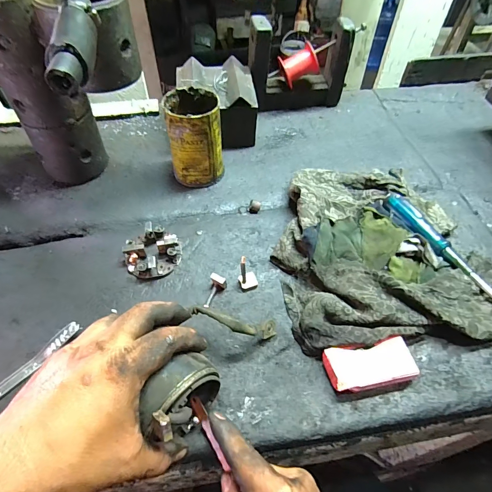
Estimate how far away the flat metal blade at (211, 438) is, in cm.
30.0
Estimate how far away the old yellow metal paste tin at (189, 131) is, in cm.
47.5
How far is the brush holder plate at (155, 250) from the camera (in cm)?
41.7
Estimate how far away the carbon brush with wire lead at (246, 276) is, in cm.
39.2
